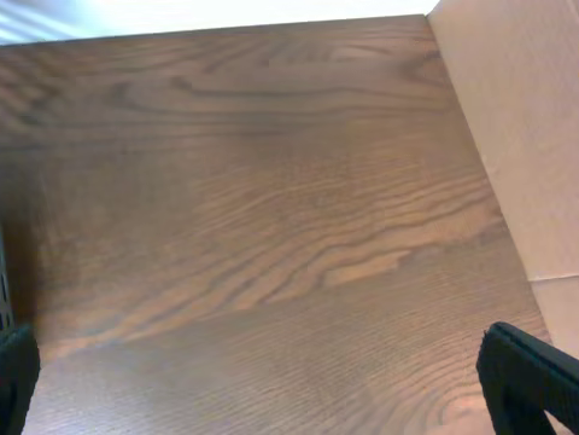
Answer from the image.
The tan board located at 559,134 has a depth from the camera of 0.460 m.
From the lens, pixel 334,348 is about 0.440 m away.
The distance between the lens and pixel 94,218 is 0.407 m.
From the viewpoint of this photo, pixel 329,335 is 0.443 m away.
